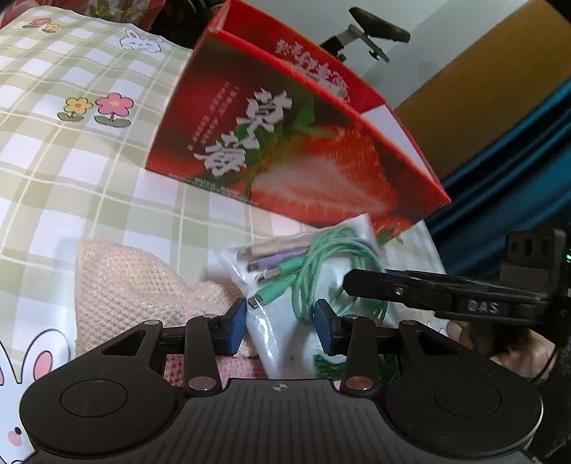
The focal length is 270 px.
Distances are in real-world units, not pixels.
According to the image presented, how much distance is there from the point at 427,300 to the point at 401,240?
0.327 meters

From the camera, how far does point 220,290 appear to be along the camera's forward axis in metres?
0.160

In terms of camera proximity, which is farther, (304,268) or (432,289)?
(304,268)

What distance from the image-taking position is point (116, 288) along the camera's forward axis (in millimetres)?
117

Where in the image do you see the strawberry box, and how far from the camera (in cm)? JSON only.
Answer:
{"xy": [303, 168], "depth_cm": 21.7}

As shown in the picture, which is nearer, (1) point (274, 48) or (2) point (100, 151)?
(2) point (100, 151)

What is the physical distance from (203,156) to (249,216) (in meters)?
0.074

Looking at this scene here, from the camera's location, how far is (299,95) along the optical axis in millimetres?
157

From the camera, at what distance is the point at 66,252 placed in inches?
5.08

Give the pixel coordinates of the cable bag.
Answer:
(321, 278)

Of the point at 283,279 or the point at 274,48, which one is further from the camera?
the point at 274,48

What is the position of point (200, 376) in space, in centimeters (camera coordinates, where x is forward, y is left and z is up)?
(6.3, 2.2, -3.6)

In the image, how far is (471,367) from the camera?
0.055 metres

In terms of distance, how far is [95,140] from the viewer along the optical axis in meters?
0.175

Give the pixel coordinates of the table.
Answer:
(54, 171)

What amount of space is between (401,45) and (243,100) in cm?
124.8

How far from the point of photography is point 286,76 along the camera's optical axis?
0.475 ft

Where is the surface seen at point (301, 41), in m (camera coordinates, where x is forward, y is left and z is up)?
(0.296, -0.027, 0.280)

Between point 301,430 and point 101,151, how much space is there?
0.232 m

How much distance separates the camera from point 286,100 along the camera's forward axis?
160 millimetres
